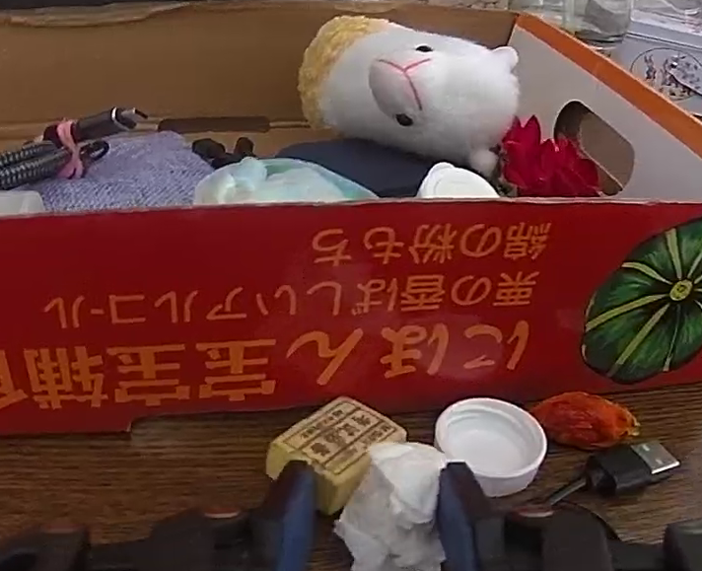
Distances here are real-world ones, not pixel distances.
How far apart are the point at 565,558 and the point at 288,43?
32.0 centimetres

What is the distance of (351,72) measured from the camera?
0.941 ft

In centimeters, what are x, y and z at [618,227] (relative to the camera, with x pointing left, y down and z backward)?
(-6.9, -1.5, -18.0)

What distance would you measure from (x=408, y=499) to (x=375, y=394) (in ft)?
0.20

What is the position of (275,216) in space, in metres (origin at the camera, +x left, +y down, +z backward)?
(0.016, -0.015, -0.159)

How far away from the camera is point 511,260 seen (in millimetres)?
180

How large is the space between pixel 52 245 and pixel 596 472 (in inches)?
5.82

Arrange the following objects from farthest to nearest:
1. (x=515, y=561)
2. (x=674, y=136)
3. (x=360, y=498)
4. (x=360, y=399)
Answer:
(x=674, y=136) → (x=360, y=399) → (x=360, y=498) → (x=515, y=561)

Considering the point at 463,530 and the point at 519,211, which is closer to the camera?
the point at 463,530

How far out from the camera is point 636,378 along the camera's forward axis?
8.64 inches

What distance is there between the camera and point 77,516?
0.552 feet

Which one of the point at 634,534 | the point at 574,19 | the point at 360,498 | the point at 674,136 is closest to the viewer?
the point at 360,498

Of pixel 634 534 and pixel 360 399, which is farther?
pixel 360 399

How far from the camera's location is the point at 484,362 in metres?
0.20

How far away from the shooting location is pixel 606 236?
0.18 metres

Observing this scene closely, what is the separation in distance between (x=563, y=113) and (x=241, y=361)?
217mm

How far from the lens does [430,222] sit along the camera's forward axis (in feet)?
0.55

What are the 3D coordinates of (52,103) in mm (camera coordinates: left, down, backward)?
(155, -95, -353)

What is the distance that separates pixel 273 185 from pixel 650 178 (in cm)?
15.2

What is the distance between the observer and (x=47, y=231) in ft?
0.49

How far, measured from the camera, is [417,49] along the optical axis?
0.26 metres

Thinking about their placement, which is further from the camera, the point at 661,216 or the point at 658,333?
the point at 658,333

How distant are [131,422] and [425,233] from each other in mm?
94
